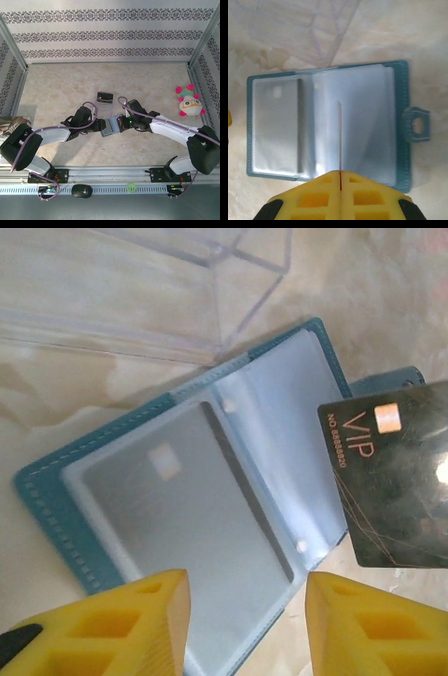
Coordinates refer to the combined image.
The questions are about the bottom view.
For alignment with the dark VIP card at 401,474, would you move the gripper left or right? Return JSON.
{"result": "right"}
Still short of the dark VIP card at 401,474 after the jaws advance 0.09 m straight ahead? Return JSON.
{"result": false}
